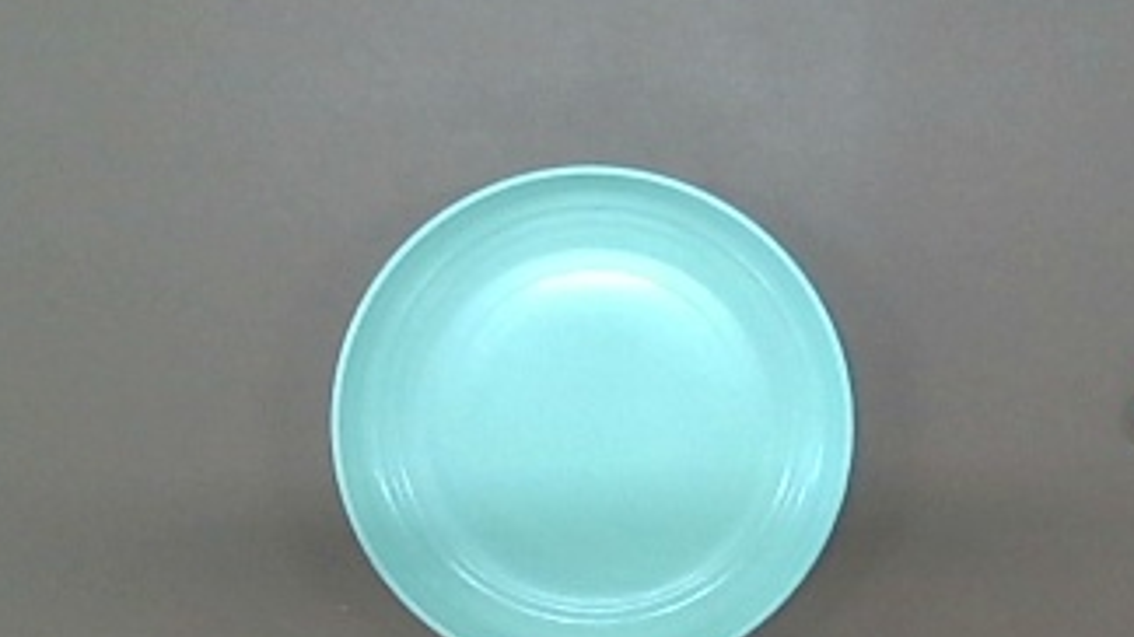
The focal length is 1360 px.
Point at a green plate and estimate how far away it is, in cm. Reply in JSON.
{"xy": [593, 425], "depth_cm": 53.5}
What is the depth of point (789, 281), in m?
0.51
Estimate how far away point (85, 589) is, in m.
0.55
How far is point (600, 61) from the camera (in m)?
0.53
